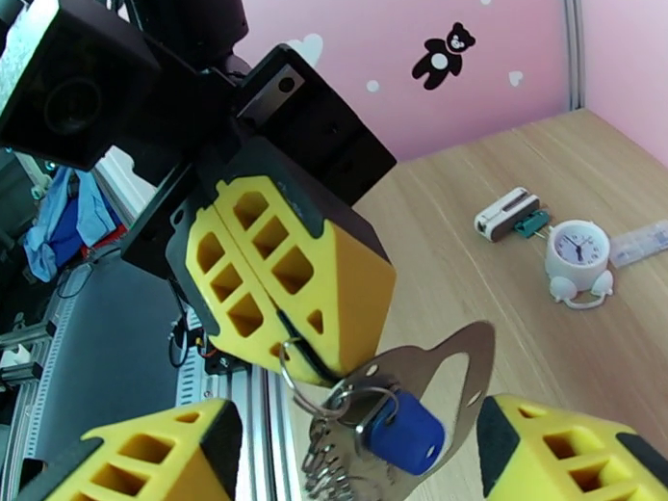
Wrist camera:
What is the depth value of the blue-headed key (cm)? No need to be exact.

10 cm

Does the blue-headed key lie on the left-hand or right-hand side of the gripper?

Right

